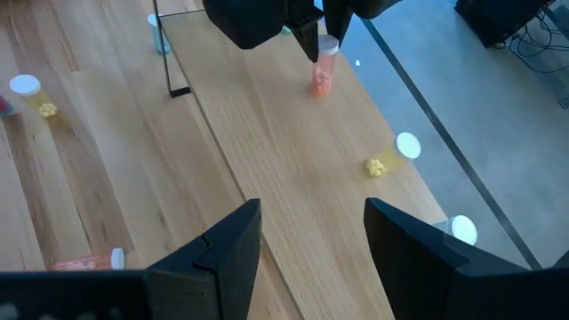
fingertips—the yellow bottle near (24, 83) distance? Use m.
0.403 m, roughly.
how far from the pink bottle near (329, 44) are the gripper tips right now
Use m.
Around 0.225 m to the pink bottle near (329, 44).
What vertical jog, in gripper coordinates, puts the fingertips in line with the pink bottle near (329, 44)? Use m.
Move the gripper 0.064 m up.
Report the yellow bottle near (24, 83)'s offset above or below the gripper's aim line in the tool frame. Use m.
Move the gripper 0.023 m up.
